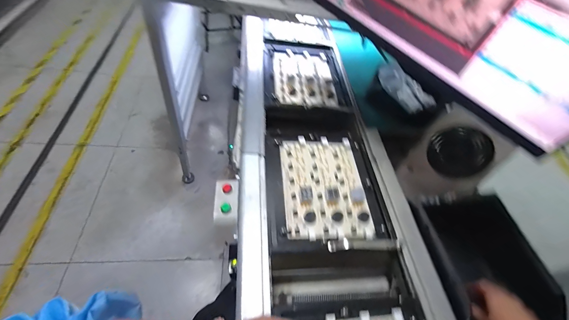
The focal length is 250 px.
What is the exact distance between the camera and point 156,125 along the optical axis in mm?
1514

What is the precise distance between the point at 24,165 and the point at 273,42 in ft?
4.365

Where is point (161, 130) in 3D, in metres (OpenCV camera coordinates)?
(-0.729, -0.176, 1.488)

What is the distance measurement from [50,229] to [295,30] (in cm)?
126.8

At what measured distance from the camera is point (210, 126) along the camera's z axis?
5.094 feet

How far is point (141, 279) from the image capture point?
3.349ft

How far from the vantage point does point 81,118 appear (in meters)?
1.482

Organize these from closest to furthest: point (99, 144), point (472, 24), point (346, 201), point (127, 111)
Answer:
1. point (472, 24)
2. point (346, 201)
3. point (99, 144)
4. point (127, 111)

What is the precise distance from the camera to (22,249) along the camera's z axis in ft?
3.323

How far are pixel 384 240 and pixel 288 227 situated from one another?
174mm

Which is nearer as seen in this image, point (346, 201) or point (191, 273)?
point (346, 201)

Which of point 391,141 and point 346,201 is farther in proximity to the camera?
point 391,141

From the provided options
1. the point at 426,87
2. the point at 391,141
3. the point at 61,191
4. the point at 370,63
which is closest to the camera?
the point at 426,87

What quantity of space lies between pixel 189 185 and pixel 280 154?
91.8 cm

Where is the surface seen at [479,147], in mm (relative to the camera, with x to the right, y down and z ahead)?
(403, -26, 519)

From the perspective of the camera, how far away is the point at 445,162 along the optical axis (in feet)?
1.867

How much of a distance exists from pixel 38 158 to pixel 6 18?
1225 mm

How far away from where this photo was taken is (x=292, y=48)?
79.5 centimetres

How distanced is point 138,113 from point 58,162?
49.0 centimetres

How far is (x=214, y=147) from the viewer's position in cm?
145.7

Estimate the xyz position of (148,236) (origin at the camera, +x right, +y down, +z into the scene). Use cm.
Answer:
(-60.4, 34.2, 111.9)

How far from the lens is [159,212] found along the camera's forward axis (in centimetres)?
118.2

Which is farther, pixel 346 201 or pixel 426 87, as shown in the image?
pixel 426 87
